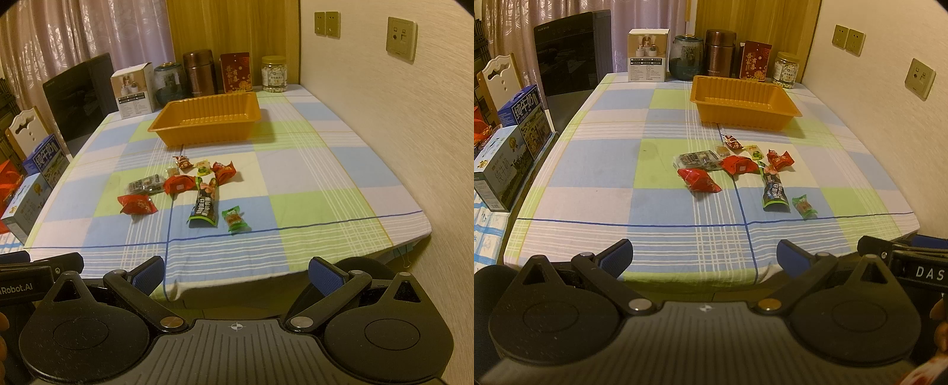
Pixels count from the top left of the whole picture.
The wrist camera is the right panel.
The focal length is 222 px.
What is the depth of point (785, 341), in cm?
4.4
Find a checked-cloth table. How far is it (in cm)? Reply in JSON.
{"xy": [599, 189], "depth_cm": 34.3}
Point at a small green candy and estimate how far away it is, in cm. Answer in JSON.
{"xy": [803, 205], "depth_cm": 34.5}
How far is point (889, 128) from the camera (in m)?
0.449
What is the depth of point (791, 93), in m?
0.755
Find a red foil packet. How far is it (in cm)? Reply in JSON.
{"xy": [699, 179], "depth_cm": 33.9}
